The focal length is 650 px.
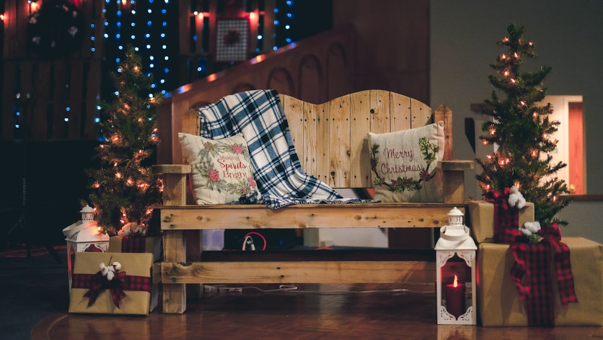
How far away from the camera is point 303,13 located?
7895 mm

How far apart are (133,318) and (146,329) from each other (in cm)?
28

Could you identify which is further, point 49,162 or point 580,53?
point 49,162

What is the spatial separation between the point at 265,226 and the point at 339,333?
28.0 inches

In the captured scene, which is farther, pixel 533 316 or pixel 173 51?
pixel 173 51

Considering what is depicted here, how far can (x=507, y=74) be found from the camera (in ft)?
12.5

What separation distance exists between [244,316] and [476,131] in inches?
118

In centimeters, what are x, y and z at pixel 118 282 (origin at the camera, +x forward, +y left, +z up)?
(341, 96, -59)

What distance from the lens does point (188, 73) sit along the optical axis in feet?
26.2

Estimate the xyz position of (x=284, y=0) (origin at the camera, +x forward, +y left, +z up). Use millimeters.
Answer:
(7973, 210, 2060)

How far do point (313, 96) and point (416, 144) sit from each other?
244 centimetres

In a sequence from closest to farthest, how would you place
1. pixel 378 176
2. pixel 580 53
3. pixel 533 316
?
pixel 533 316
pixel 378 176
pixel 580 53

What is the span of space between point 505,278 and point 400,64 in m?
3.39

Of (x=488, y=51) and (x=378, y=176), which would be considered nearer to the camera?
(x=378, y=176)

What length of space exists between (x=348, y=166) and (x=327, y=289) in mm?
821

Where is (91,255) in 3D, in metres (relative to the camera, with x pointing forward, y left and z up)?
(3.50, 1.12, -0.46)

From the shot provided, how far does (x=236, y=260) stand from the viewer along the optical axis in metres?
3.88

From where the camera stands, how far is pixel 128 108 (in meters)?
3.94

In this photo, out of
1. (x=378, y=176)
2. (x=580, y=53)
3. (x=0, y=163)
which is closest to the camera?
(x=378, y=176)

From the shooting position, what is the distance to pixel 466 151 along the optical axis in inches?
224

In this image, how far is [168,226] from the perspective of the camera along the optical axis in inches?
137

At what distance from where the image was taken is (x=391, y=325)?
3.20 meters

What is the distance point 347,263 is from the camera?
346 cm
